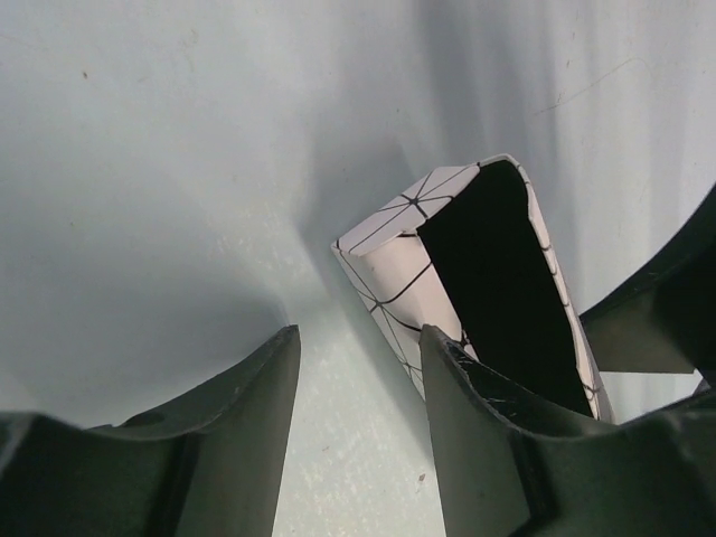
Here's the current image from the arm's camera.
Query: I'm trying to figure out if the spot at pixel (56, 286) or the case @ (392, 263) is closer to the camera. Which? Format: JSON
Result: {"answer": "spot at pixel (56, 286)"}
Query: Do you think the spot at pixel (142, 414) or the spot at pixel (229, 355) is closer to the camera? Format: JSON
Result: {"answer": "spot at pixel (142, 414)"}
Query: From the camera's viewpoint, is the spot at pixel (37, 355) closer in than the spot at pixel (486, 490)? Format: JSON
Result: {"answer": false}
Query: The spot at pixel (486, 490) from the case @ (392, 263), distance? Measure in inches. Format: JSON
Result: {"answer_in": 3.0}
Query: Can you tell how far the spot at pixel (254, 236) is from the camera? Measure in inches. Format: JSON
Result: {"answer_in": 5.4}
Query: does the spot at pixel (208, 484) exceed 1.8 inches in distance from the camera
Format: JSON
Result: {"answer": true}
